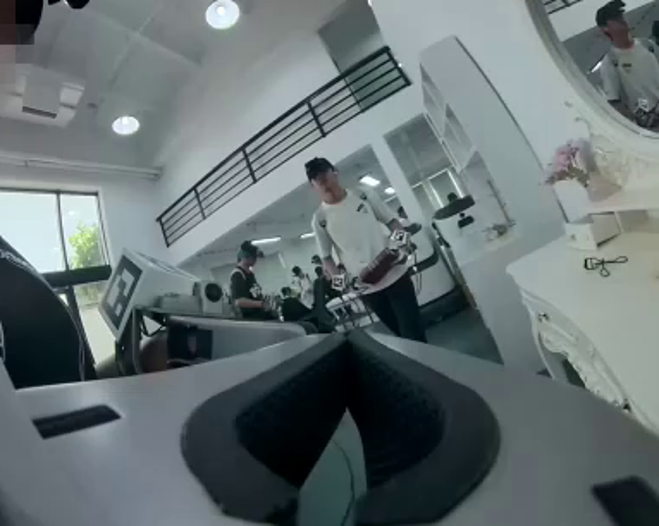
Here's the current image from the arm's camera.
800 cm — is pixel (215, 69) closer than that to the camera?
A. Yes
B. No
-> A
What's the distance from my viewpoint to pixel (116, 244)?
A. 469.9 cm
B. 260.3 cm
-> A
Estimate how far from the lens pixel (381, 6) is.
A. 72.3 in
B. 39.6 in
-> A
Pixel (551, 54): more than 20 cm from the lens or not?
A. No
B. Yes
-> B
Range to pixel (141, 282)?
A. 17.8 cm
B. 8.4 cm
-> A
